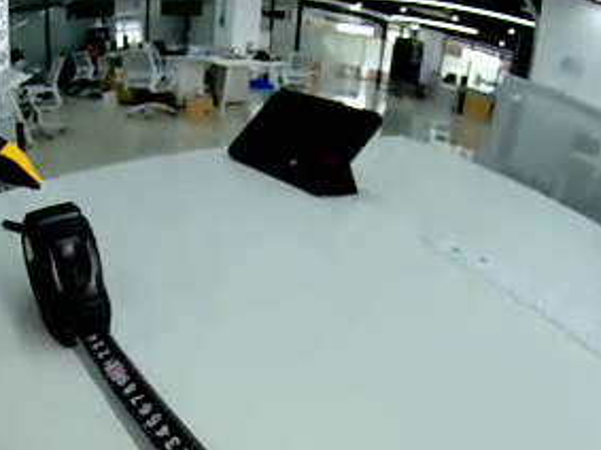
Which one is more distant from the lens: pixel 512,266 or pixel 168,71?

pixel 168,71

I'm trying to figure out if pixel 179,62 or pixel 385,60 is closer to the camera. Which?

pixel 179,62

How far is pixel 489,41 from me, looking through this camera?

5.38 metres

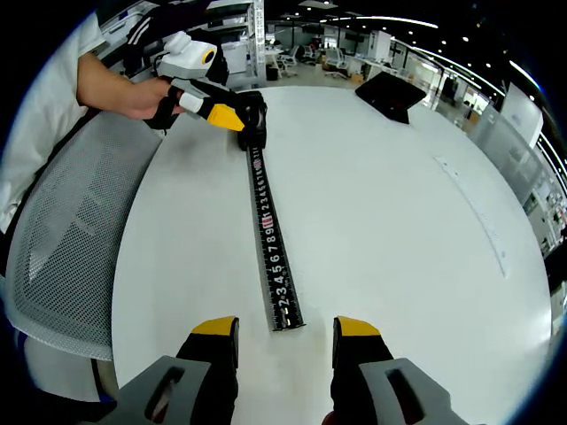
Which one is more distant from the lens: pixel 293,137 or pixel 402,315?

pixel 293,137

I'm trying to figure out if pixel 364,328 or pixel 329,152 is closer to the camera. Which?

pixel 364,328

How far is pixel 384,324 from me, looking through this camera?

0.14 metres

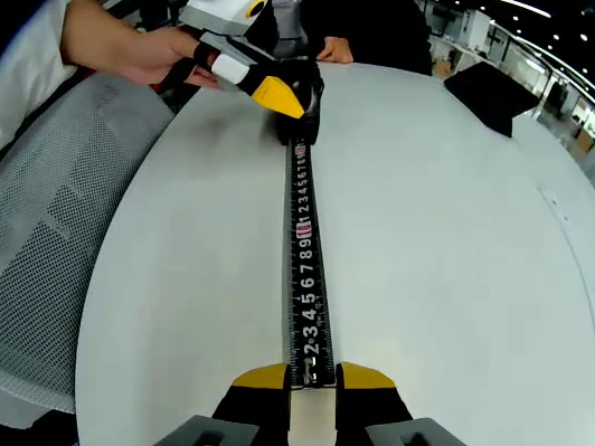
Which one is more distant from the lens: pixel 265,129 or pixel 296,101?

pixel 265,129

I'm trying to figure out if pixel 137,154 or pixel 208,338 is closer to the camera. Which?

pixel 208,338

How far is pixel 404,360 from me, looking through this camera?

0.12 metres

